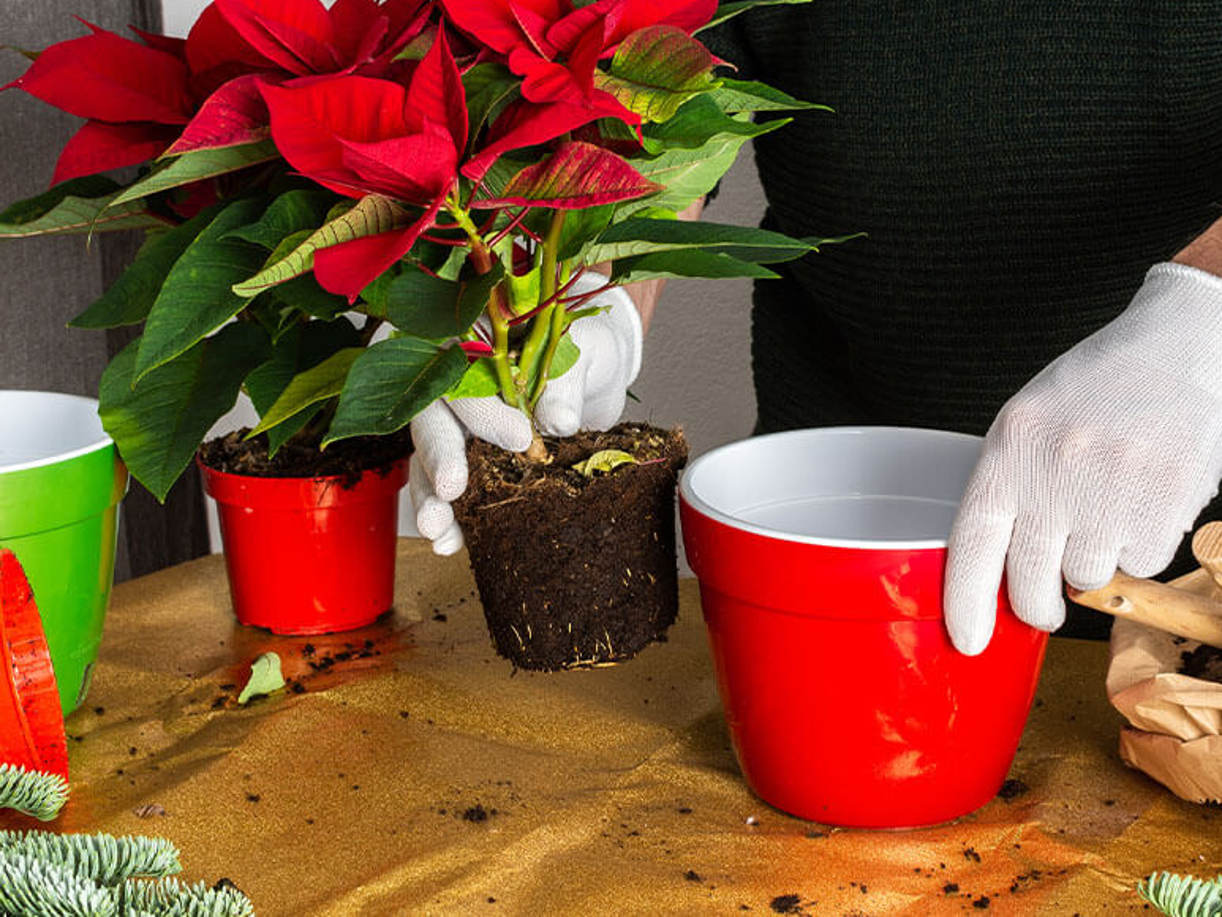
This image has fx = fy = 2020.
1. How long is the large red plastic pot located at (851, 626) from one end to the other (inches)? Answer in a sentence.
Taking its longest dimension, the large red plastic pot located at (851, 626) measures about 7.4 inches.
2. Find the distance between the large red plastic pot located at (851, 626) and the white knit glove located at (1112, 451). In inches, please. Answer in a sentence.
Measured point to point, the large red plastic pot located at (851, 626) and the white knit glove located at (1112, 451) are 5.9 inches apart.
